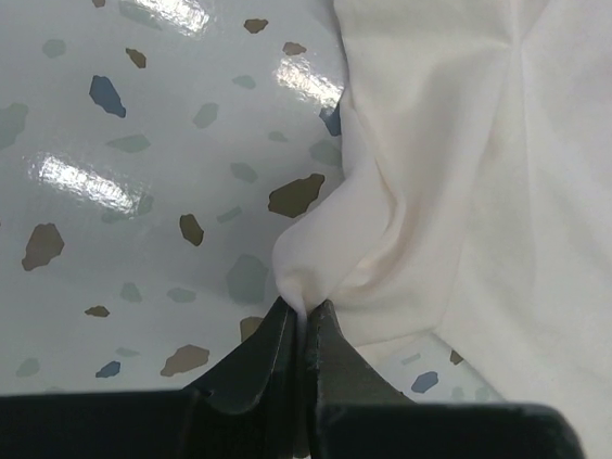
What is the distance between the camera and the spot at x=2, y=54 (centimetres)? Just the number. 14.8
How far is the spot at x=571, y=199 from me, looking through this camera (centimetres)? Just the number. 21.4
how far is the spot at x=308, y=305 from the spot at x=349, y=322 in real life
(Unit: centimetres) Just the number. 4.0
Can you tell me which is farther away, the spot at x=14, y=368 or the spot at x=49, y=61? spot at x=14, y=368
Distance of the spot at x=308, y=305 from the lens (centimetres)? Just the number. 14.1
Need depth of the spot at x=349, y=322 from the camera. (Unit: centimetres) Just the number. 17.4
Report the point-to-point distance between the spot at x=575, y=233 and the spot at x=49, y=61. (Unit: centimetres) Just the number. 25.3
